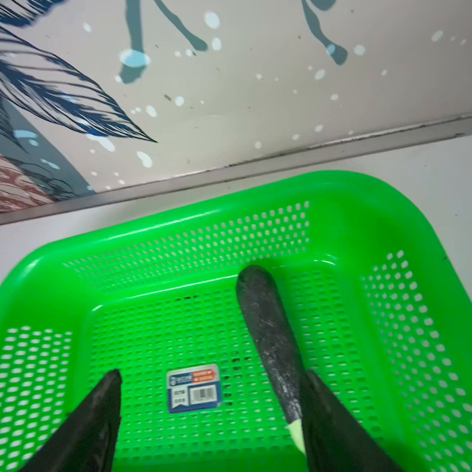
How far do the arm's fingertips sit from the green plastic basket at (x=121, y=297)? [inches] 9.8 inches
